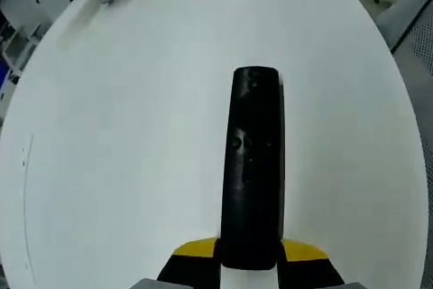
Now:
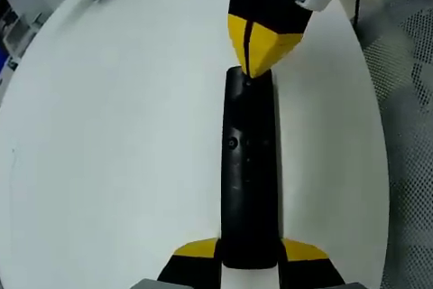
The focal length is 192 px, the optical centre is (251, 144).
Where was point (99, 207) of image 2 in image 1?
[145, 222]
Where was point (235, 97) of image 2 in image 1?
moved
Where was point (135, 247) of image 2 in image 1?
hidden
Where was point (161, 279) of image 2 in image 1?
on the gripper
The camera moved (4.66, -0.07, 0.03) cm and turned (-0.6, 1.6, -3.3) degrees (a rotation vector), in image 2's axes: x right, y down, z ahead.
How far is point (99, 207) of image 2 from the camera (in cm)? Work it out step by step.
In image 1: (145, 222)
Lens distortion: too large to triangulate
Depth by eye ~ 12.8 cm
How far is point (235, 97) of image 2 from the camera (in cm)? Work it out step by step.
In image 1: it moved, so can't triangulate
Depth by eye ~ 14.2 cm
